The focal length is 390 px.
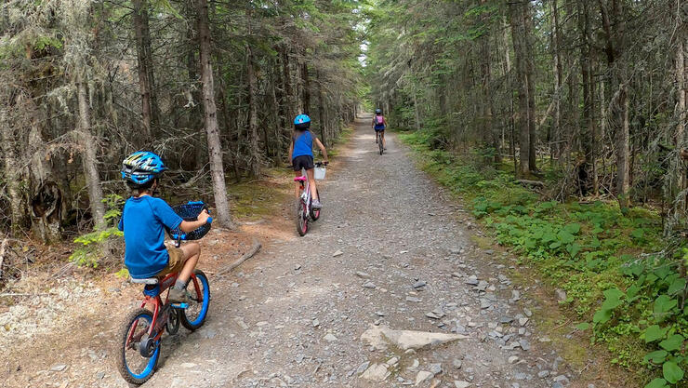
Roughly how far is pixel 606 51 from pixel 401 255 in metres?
5.18

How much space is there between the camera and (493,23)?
11461mm

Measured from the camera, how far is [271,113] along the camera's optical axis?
16297mm

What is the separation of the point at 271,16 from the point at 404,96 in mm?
32212

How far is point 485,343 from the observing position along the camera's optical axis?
12.7 ft

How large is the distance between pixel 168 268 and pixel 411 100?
3599cm

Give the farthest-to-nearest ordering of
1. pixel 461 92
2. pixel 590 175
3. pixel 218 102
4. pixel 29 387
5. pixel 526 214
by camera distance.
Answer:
1. pixel 461 92
2. pixel 218 102
3. pixel 590 175
4. pixel 526 214
5. pixel 29 387

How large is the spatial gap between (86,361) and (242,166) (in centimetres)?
1011

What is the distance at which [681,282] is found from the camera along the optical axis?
11.2 feet

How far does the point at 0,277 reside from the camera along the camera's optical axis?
530cm

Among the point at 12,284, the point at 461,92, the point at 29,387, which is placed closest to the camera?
the point at 29,387

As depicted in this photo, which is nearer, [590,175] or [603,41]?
[603,41]

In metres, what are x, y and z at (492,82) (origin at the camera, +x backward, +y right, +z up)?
(-12.66, 4.86, 3.66)

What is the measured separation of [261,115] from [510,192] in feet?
35.9

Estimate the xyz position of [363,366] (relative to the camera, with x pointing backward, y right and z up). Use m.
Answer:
(-3.65, 0.18, -1.63)

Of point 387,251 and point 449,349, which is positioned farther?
point 387,251

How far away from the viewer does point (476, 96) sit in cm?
1460

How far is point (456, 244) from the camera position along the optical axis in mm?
6699

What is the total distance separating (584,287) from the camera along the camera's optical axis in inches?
170

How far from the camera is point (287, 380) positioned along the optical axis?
3.55 meters

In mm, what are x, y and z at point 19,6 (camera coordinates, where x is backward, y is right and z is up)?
(-5555, -4662, 2689)

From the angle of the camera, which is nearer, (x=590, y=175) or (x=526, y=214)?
(x=526, y=214)

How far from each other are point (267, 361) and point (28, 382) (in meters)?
2.25
